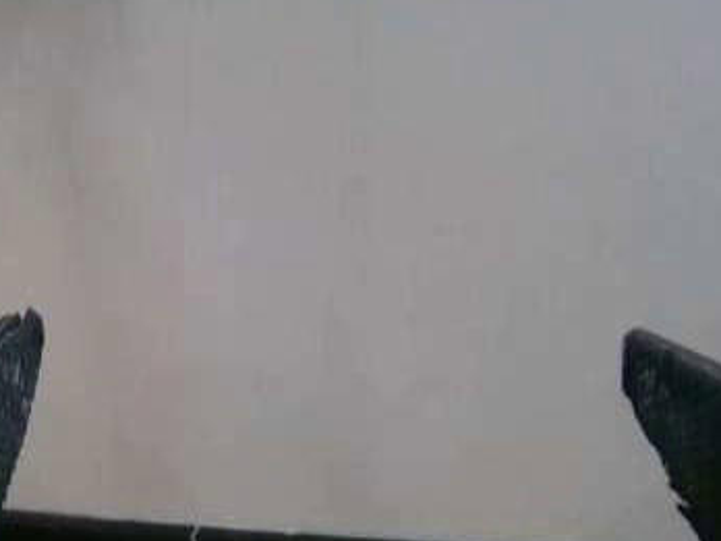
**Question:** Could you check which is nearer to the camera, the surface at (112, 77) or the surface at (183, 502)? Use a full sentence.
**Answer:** The nearer to the camera, of the surface at (112, 77) and the surface at (183, 502), is the surface at (112, 77).

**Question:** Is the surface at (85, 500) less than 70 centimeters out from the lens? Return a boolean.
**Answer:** true

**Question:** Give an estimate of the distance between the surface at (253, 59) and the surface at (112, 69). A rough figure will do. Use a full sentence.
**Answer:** The distance from the surface at (253, 59) to the surface at (112, 69) is 9 centimeters.

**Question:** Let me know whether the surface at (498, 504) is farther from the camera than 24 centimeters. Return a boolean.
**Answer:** true

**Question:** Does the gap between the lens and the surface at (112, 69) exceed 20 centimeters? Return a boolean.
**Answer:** true

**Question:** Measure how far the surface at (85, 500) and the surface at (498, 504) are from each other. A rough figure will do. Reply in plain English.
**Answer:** Straight-line distance, the surface at (85, 500) to the surface at (498, 504): 33 centimeters.

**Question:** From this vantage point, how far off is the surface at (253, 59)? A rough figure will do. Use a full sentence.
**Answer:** The z-distance from the camera to the surface at (253, 59) is 41 centimeters.

